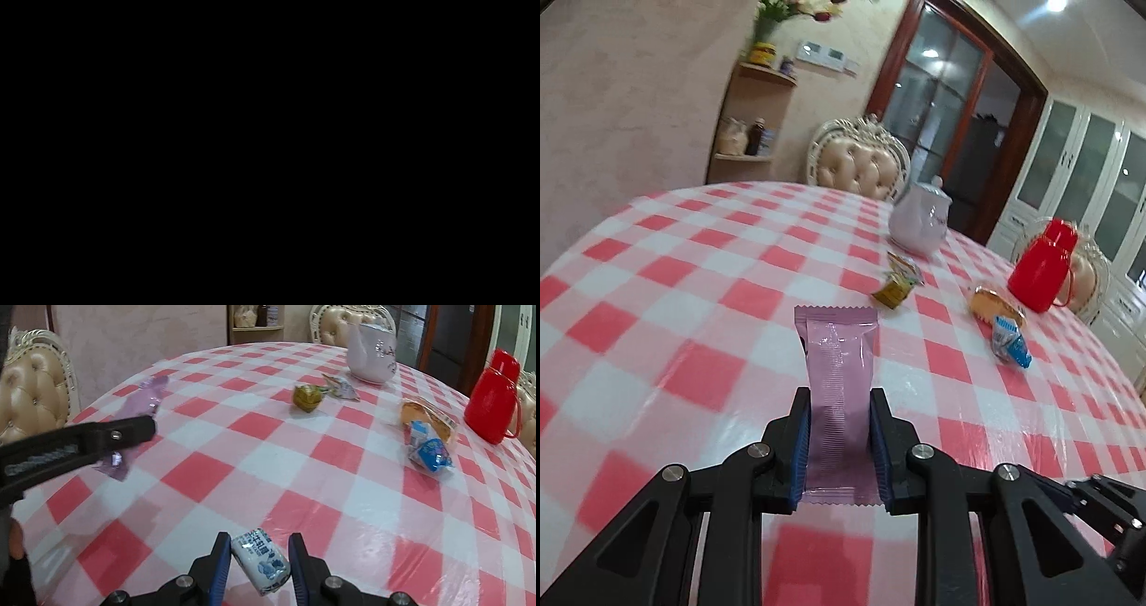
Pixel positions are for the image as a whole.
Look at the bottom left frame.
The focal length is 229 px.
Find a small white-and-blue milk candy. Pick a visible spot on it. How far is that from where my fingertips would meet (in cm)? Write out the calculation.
Where the fingertips would meet: pixel (262, 546), depth ≈ 12.9 cm
Small white-and-blue milk candy: pixel (261, 566), depth ≈ 11.2 cm
Forward = object depth - fingertip depth = 11.2 - 12.9 = -1.7 cm
Right of the fingertips ≈ 0.0 cm
Down from the fingertips ≈ 0.6 cm
Total distance = sqrt(forward^2 + right^2 + down^2) = sqrt((-1.7)^2 + 0.0^2 + 0.6^2) = 1.8 cm
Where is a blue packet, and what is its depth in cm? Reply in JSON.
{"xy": [429, 449], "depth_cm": 22.3}
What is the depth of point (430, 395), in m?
0.498
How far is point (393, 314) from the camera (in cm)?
114.7
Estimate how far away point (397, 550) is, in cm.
16.5
